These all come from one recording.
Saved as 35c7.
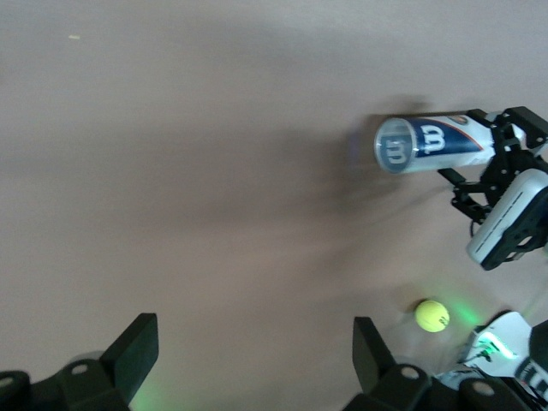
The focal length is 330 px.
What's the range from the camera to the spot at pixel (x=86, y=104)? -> ~0.323 m
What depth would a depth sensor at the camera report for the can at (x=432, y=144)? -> ~0.389 m
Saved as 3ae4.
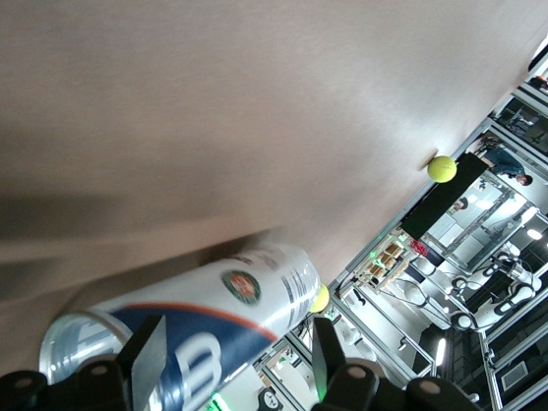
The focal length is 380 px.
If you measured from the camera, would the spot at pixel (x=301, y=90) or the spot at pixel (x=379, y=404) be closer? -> The spot at pixel (x=379, y=404)
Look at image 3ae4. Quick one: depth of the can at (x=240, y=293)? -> ~0.224 m
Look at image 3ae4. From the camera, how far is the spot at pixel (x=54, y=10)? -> ~0.082 m
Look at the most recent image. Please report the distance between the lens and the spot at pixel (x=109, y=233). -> ~0.157 m
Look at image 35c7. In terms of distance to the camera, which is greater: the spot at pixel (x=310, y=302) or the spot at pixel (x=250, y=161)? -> The spot at pixel (x=310, y=302)
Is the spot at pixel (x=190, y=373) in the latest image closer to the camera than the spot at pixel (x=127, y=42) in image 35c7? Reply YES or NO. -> YES
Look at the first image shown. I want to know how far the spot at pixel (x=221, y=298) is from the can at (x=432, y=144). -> ~0.366 m
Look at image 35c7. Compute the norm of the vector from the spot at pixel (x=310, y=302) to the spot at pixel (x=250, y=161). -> ~0.304 m
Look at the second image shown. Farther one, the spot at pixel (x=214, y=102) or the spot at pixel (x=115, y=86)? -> The spot at pixel (x=214, y=102)
